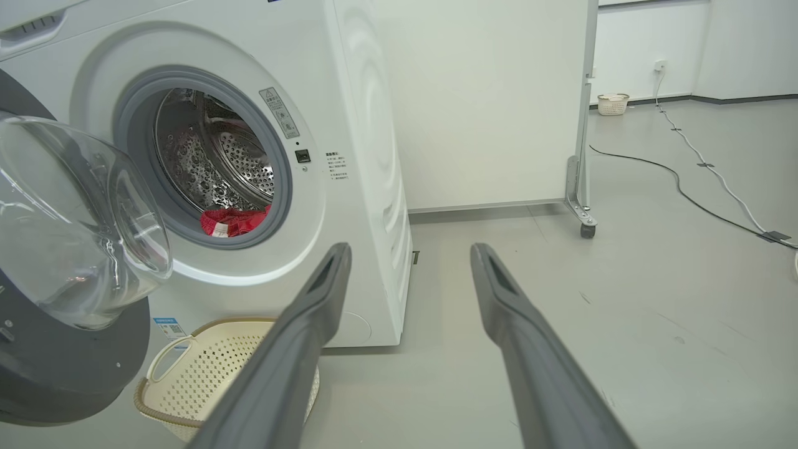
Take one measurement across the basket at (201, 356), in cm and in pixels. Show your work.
Real span ≈ 23.6 cm
Edges: (157, 420), (229, 318)
Span in the image = √((229 − 157)² + (420 − 318)²) = 125 px
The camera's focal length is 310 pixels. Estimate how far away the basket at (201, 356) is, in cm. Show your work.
Distance from the camera = focal length × real span / span in the image = 310 × 23.6 / 125 = 58.5 cm
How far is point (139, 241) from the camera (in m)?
0.42
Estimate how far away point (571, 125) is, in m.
0.95
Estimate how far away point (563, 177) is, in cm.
104.6
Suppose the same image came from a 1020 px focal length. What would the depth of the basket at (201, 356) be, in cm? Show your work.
Distance from the camera = focal length × real span / span in the image = 1020 × 23.6 / 125 = 192.6 cm
